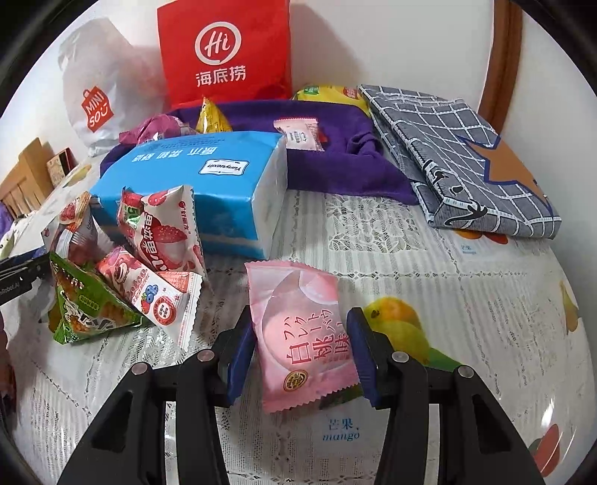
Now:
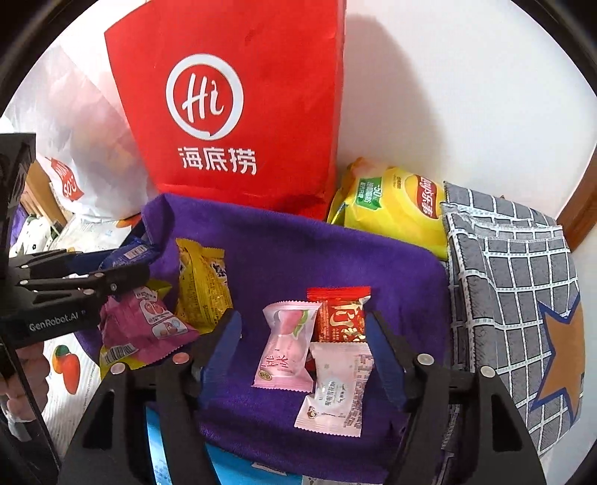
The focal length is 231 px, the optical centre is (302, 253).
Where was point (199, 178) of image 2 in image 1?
[207, 90]
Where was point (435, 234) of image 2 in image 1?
[358, 103]
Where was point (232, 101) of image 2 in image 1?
[235, 42]
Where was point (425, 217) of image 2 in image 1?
[350, 98]
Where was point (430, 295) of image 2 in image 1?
[355, 114]
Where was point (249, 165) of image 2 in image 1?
[241, 74]
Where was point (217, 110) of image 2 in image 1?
[226, 48]
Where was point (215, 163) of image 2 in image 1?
[219, 78]
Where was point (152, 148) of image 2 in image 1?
[176, 78]
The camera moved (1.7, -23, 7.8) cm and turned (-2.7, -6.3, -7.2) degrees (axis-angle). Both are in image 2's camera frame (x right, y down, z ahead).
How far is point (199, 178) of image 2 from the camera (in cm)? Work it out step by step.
Same point in image 1: (207, 90)
Lens distortion: too large to triangulate
Depth by eye ≈ 22.2 cm
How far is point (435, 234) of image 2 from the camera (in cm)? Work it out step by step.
Same point in image 1: (358, 103)
Lens distortion: too large to triangulate
Depth by eye ≈ 21.8 cm
